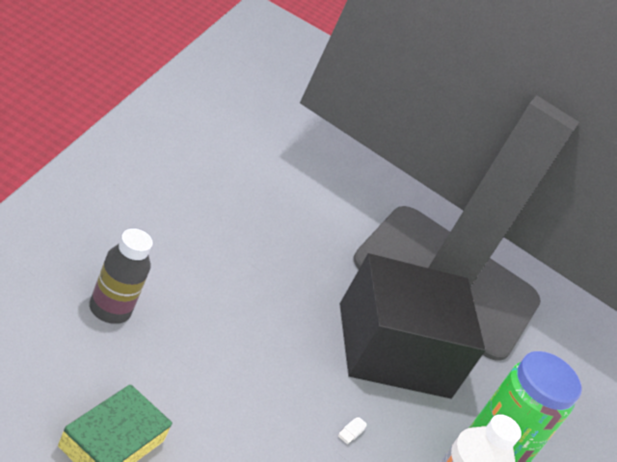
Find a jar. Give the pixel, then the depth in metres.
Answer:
(534, 400), 1.116 metres

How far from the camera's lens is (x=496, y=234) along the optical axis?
1341 mm

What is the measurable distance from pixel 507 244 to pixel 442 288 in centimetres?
29.3

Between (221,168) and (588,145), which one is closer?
(588,145)

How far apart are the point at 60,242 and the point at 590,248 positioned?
59.3 cm

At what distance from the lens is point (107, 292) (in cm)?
115.0

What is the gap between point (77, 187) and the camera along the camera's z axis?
1308 mm

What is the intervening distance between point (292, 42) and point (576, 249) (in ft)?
1.96

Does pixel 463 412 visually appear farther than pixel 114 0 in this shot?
No

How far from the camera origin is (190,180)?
1394 millimetres

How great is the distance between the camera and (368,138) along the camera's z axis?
1394 millimetres

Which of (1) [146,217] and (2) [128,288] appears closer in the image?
(2) [128,288]

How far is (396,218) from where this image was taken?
1481mm

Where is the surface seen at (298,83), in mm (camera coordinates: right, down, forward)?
(-14, -210, 1650)

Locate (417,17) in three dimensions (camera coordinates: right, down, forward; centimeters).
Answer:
(12.2, -23.9, 129.6)

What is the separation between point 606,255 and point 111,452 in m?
0.62

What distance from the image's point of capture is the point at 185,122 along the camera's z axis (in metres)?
1.48

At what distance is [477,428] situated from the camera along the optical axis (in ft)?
3.63

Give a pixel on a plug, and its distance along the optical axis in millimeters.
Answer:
[352, 430], 1179 millimeters
